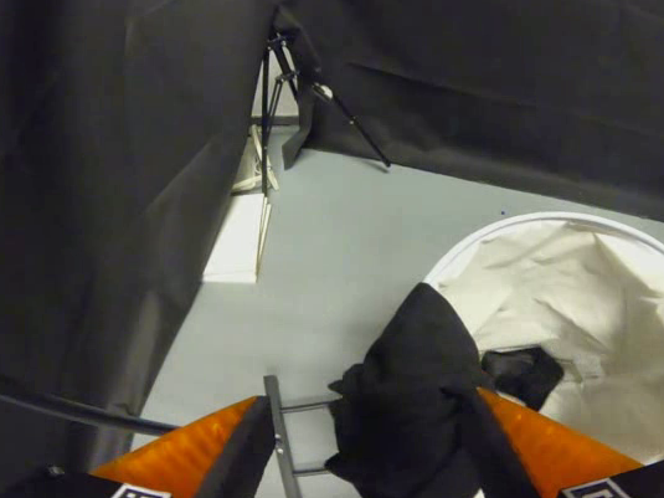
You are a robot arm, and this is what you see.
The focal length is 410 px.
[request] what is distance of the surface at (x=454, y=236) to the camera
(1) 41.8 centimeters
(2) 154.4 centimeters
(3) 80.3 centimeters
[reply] (3) 80.3 centimeters
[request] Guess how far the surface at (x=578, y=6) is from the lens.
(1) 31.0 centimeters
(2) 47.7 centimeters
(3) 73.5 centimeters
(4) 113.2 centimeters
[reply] (2) 47.7 centimeters
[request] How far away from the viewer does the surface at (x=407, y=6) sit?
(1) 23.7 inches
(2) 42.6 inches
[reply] (1) 23.7 inches
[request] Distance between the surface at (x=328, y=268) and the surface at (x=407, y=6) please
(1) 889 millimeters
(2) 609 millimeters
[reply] (2) 609 millimeters
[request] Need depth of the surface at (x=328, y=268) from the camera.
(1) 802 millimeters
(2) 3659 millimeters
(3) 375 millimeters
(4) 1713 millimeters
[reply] (1) 802 millimeters
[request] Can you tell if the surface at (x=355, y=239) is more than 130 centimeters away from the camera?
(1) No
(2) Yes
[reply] (1) No
